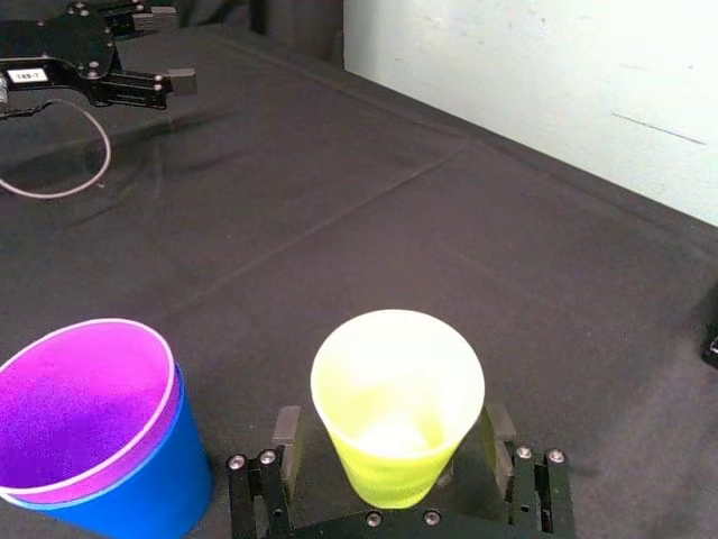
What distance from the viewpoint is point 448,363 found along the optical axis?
180mm

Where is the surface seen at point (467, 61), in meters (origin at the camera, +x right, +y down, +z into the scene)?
(0.183, -0.379, 0.773)

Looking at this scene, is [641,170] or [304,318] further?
[641,170]

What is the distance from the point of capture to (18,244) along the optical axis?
345 millimetres

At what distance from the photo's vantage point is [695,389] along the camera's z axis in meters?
0.255

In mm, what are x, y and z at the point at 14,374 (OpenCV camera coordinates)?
(-122, 34, 153)

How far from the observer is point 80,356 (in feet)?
0.562

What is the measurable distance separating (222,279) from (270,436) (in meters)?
0.130

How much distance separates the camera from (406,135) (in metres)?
0.477

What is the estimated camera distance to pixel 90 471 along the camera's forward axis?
127 millimetres

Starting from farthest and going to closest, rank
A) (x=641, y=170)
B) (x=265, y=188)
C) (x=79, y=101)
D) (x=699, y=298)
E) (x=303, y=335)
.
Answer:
1. (x=641, y=170)
2. (x=79, y=101)
3. (x=265, y=188)
4. (x=699, y=298)
5. (x=303, y=335)

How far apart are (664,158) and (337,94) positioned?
17.95 inches

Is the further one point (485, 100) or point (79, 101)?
point (485, 100)

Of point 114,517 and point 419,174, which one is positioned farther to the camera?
point 419,174

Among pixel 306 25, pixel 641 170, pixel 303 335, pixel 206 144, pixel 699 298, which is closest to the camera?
pixel 303 335

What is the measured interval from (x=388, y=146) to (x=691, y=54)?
39.8 centimetres

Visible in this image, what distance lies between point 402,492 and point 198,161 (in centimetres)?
37.4

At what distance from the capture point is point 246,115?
511 mm

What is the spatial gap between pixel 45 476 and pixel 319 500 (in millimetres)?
113

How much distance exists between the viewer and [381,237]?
35.3cm

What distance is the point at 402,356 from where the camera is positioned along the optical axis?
7.56 inches

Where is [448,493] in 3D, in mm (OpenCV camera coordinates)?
(41, 106, 214)

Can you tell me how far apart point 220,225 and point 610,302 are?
0.301 metres
